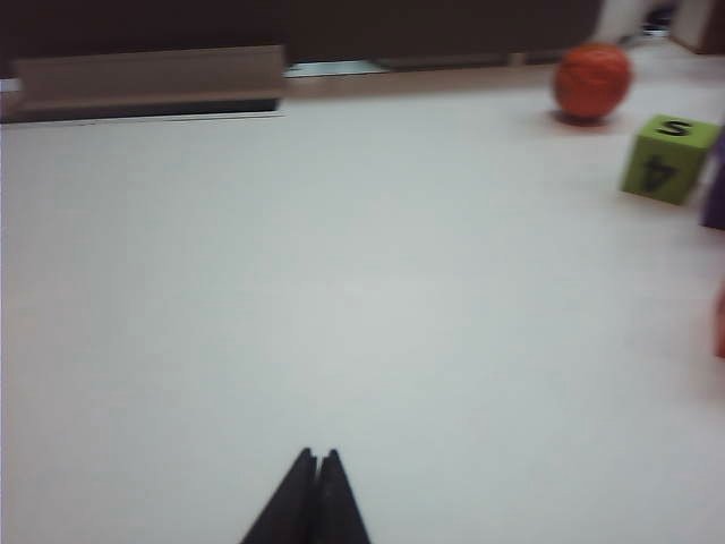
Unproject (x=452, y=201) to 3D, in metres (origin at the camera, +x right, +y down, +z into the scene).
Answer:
(0.070, -0.058, 0.433)

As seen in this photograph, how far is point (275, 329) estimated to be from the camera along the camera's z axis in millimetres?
319

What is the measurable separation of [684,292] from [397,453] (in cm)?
21.4

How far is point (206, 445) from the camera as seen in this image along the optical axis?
253 millimetres

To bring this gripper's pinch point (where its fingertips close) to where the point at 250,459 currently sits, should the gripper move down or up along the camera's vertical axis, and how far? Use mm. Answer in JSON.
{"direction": "down", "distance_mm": 53}

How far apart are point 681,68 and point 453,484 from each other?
0.69 metres

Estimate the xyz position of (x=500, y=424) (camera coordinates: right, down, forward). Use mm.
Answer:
(64, 76, 253)

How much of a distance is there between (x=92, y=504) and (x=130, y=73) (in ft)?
2.07

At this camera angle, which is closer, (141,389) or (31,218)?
(141,389)

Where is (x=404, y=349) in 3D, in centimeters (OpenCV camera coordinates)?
(2.1, 4.6, 29.8)

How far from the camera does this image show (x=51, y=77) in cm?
70.8

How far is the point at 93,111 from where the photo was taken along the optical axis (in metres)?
0.67

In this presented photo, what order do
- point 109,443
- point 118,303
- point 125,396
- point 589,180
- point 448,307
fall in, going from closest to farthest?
point 109,443 < point 125,396 < point 448,307 < point 118,303 < point 589,180

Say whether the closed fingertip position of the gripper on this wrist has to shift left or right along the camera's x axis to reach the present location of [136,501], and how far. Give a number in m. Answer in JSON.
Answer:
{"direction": "left", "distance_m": 0.095}

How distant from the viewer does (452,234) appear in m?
0.39

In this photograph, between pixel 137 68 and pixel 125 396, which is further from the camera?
pixel 137 68

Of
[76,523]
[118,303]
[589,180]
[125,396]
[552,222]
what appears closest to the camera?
[76,523]

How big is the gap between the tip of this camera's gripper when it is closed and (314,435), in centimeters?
16.6

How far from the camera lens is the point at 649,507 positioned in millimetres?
217

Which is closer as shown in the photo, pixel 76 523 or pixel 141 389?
pixel 76 523

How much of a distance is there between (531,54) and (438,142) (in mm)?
290

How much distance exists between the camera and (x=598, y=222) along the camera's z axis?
0.40 metres

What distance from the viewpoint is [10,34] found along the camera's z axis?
70.2cm

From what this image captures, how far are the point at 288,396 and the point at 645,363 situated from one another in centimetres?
19.3

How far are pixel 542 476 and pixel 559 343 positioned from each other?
88 mm

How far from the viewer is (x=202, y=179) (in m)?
0.49

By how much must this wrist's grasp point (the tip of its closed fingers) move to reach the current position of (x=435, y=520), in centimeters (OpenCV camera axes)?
(3.7, 6.8, 12.2)
